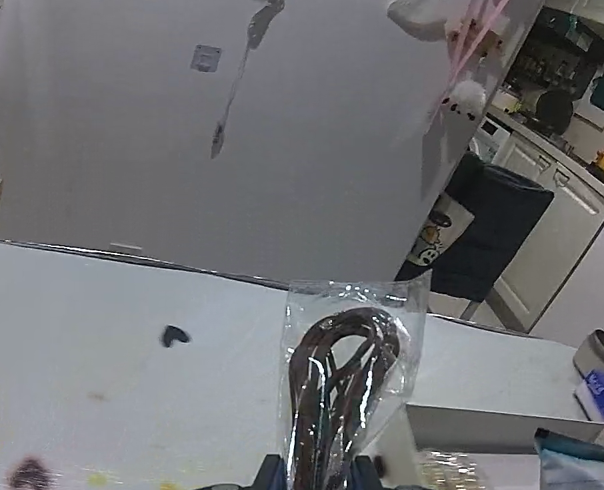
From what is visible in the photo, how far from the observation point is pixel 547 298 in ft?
7.107

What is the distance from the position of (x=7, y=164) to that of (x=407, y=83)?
950mm

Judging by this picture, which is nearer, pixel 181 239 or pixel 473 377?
pixel 473 377

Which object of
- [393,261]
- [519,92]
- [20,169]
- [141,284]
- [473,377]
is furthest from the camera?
[519,92]

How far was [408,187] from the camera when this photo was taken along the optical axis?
127.6 centimetres

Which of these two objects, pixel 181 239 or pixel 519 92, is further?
pixel 519 92

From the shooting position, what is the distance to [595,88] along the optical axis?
2.644m

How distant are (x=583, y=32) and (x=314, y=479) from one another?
321.2 centimetres

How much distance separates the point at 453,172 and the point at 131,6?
890mm

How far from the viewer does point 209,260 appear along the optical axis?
50.00 inches

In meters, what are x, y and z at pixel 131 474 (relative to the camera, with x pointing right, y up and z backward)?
(-0.127, -0.161, -0.316)

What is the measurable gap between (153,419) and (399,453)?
207 millimetres

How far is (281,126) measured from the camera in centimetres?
113.2

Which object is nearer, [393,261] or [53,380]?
[53,380]

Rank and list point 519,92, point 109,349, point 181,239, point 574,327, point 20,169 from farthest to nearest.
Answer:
point 519,92, point 574,327, point 181,239, point 20,169, point 109,349

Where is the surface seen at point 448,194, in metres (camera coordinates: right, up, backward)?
(0.419, 0.156, -1.398)

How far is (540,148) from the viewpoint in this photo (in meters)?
2.425

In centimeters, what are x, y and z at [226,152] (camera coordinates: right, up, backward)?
(-17.4, 21.9, -114.0)

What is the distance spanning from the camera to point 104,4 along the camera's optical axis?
90.2 cm

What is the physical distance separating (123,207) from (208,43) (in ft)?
1.426

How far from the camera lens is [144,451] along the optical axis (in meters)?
0.337

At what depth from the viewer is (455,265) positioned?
1.500 meters

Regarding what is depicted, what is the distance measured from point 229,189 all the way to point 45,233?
47.7 centimetres
